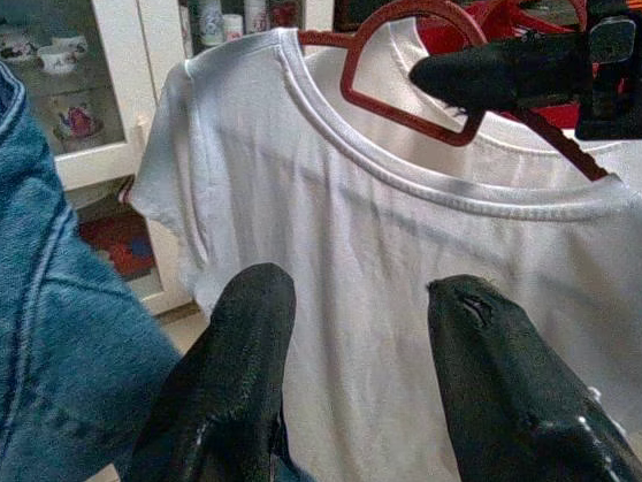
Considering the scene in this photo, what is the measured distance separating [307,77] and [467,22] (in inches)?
3.93

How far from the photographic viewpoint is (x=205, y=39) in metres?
0.837

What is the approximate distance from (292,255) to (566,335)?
0.185 meters

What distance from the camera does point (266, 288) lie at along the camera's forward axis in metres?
0.085

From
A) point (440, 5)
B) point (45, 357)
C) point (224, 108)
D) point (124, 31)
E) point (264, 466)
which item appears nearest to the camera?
point (264, 466)

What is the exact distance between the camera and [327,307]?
0.345 metres

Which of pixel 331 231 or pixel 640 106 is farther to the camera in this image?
pixel 331 231

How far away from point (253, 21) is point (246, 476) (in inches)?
36.51

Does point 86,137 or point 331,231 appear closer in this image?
point 331,231

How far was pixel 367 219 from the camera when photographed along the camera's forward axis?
301 mm

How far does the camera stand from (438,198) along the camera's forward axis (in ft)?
0.878

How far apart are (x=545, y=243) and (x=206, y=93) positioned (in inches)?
9.53

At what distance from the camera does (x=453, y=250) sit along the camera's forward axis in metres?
0.276

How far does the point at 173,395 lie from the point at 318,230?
26.0 centimetres

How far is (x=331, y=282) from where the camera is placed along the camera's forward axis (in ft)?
1.093

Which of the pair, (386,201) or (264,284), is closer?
(264,284)

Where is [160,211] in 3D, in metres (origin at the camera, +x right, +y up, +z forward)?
(-0.138, 0.026, 0.403)

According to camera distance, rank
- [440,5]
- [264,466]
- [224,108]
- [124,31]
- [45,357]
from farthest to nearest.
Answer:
[124,31] > [224,108] > [440,5] > [45,357] > [264,466]

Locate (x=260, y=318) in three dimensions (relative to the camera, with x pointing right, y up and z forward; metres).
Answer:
(-0.010, -0.013, 0.076)

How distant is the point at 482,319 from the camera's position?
0.075m

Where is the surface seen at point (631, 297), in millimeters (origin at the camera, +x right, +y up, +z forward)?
(159, -29, 239)

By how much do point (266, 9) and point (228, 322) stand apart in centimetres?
90.6

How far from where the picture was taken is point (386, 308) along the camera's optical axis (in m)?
0.324
